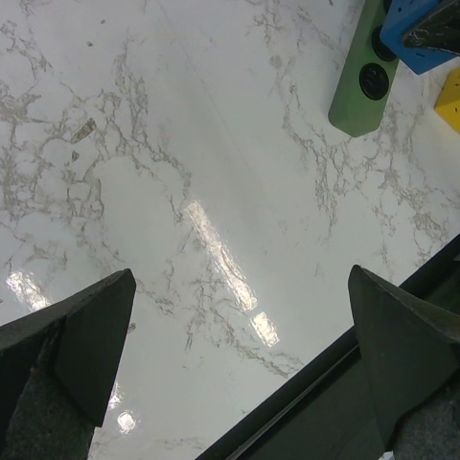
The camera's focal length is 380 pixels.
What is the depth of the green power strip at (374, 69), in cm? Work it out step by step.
Physical span ≈ 5.1 cm
Endpoints: (346, 61), (394, 76)
Span in pixels = √((394 − 346)² + (76 − 61)²) = 50 px
Distance = focal length × physical span / span in pixels = 380 × 5.1 / 50 = 38.8 cm
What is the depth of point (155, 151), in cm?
32.6
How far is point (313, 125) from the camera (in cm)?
38.5
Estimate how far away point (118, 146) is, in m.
0.314
